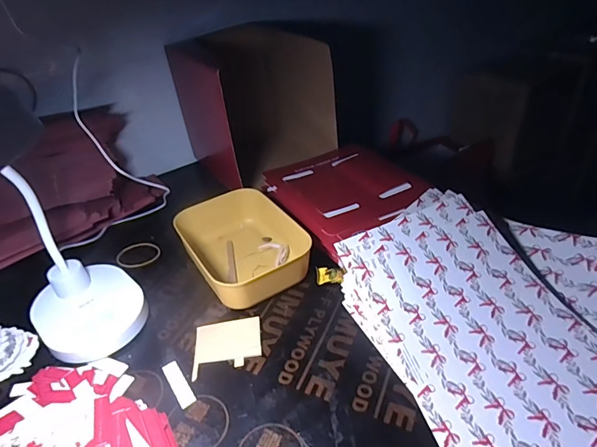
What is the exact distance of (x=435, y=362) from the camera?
40.2 centimetres

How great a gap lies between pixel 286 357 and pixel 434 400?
0.526ft

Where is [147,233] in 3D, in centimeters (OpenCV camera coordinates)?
(-24.8, 1.6, 67.7)

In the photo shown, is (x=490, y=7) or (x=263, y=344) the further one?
(x=490, y=7)

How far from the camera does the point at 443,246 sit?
0.472 meters

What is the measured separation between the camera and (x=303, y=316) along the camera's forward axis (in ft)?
1.667

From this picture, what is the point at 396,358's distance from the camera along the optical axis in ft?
1.349

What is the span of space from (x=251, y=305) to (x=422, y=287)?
7.99 inches

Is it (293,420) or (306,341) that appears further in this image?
(306,341)

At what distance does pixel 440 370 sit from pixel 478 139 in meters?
1.023

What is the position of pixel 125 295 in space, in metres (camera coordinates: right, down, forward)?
(-0.224, 0.093, 0.532)

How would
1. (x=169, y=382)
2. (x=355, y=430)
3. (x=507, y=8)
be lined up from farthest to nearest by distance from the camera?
(x=507, y=8), (x=169, y=382), (x=355, y=430)

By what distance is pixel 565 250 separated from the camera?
459 millimetres

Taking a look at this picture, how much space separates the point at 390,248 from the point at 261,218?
9.39 inches

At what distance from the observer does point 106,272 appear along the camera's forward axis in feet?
1.857

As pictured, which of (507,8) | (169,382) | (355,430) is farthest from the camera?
(507,8)

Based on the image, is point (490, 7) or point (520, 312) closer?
point (520, 312)

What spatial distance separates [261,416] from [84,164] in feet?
1.596

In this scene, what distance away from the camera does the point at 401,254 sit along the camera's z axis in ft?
1.535

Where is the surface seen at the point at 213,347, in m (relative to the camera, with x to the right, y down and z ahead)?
(-0.099, 0.144, 0.479)

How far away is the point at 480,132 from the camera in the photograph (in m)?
1.241

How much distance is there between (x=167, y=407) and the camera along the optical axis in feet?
1.386

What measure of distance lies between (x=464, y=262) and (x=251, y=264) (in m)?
0.280
